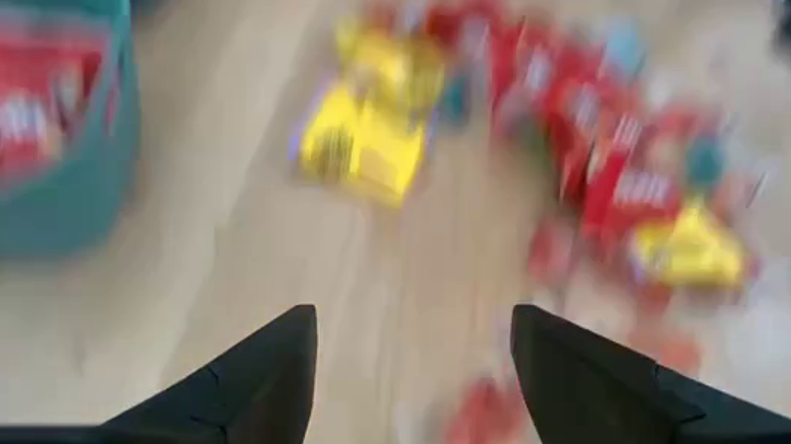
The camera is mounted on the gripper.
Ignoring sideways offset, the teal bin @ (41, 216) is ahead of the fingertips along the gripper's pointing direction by 0.099 m.
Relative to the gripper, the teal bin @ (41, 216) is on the left.
